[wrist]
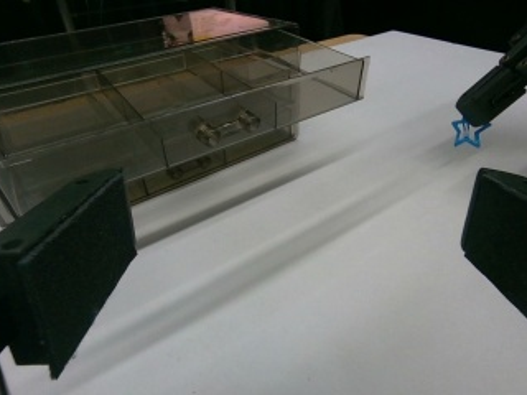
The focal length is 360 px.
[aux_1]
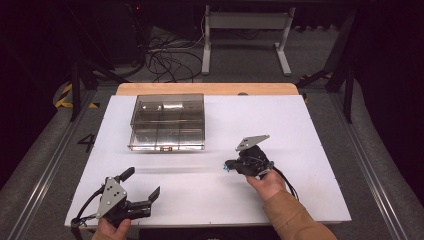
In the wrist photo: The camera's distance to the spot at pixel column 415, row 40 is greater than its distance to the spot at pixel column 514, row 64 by 38 centimeters.
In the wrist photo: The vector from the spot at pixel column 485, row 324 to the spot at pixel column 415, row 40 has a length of 60 centimeters.
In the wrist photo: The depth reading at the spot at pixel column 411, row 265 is 22 centimeters.
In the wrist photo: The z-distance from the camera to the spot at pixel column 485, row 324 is 18 centimeters.
